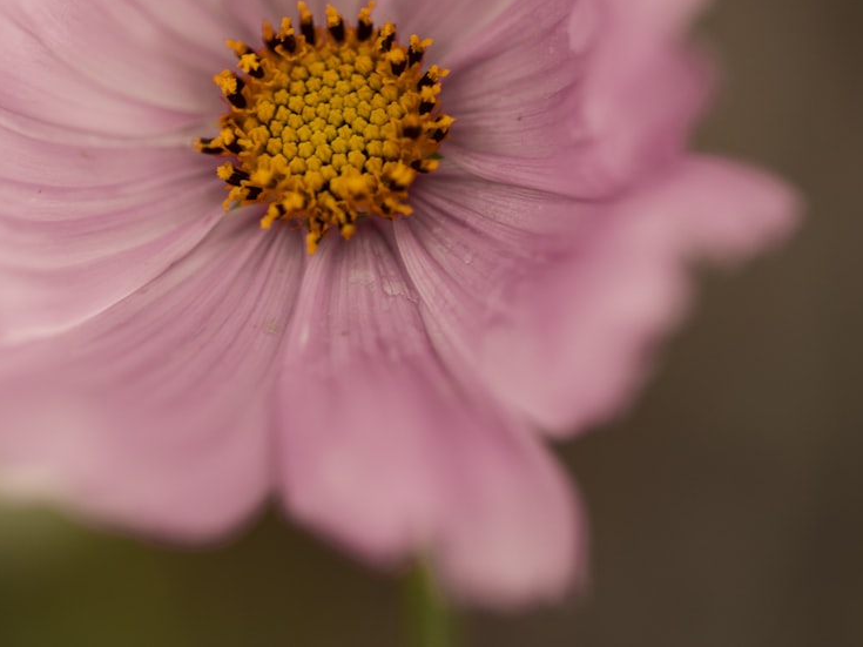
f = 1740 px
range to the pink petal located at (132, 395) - 100 mm.
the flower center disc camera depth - 116 mm.
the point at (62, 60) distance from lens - 113 mm.
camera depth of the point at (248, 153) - 116 mm.
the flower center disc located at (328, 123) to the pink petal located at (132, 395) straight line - 26 mm.
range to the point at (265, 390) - 105 mm.
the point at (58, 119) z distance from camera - 113 mm.
